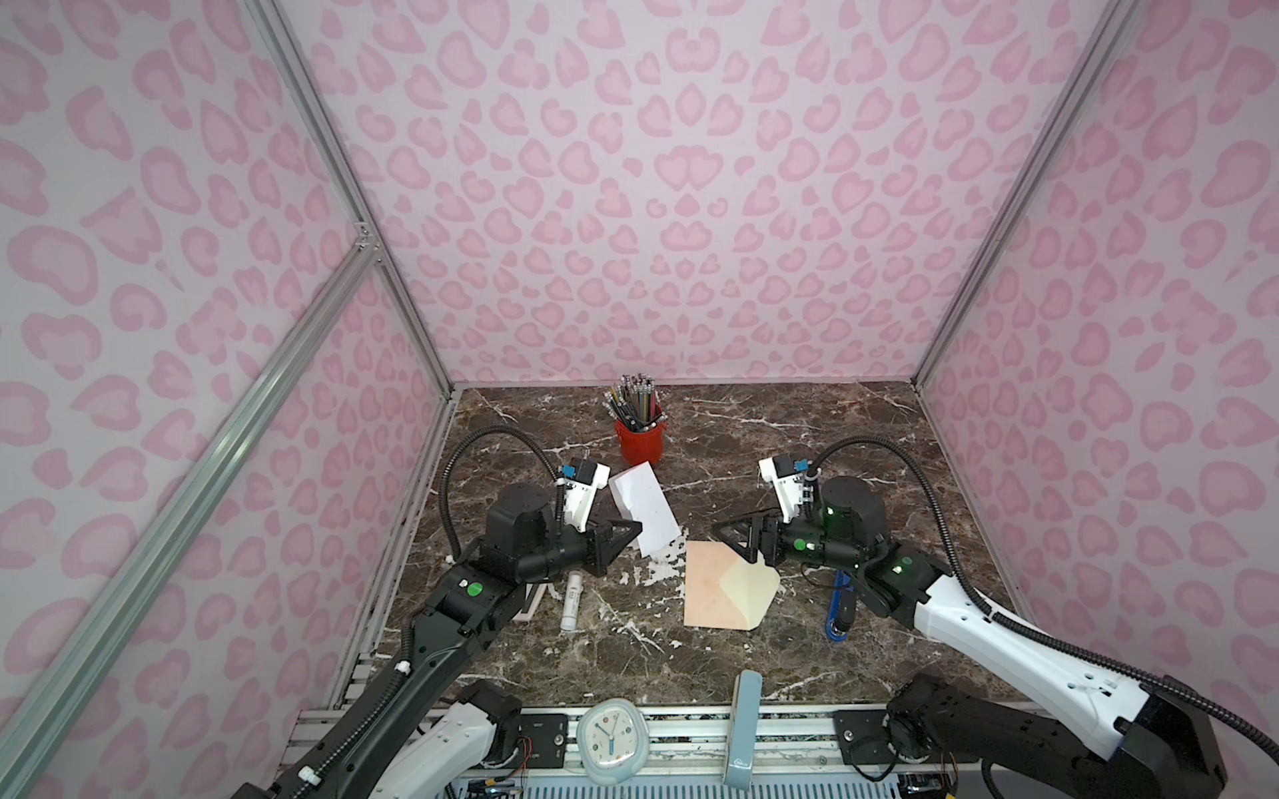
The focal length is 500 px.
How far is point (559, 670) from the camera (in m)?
0.82
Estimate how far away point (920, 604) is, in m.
0.53
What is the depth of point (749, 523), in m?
0.66
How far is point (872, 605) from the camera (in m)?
0.57
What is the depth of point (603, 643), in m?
0.84
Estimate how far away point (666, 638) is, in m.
0.85
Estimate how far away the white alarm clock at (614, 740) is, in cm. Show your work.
Opposite edges: (576, 740), (652, 740)
Actual size ≈ 11.0 cm
Size in the image = 652 - 576 = 76 px
Distance from the camera = focal length × actual size / size in the image = 500 × 11.0 / 76 = 72.4 cm
